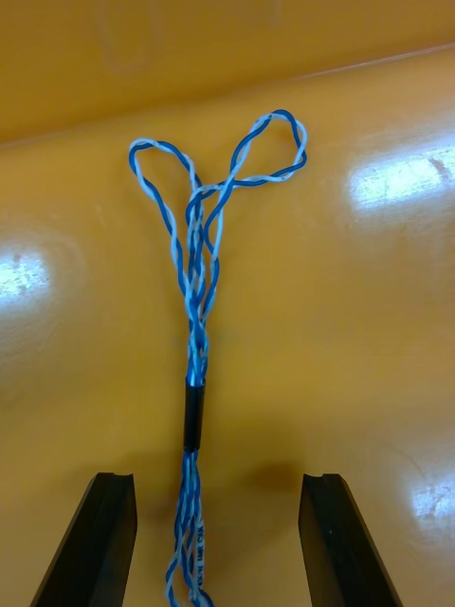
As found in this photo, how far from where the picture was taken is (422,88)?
10.1 cm

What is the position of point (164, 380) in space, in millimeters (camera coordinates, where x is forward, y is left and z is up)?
(106, 16, -22)

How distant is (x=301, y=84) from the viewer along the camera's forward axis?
9.9cm

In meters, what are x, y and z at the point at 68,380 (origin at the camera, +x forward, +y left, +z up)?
(0.106, 0.043, -0.022)

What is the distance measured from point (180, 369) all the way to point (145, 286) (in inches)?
0.99

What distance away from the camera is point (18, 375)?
105 mm

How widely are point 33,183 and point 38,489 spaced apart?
0.09 meters

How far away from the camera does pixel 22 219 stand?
10.0 centimetres

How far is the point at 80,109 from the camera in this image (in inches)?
3.77

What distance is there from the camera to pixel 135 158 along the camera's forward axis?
9.8cm

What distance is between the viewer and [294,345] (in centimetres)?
10.7

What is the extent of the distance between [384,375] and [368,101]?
7.7cm

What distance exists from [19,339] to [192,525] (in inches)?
2.92

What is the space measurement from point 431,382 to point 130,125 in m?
0.11

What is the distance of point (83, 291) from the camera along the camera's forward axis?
103 millimetres

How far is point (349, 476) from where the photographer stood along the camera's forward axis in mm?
112

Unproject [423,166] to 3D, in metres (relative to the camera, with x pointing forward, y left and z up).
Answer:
(0.103, -0.057, 0.038)

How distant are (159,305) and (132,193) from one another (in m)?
0.03
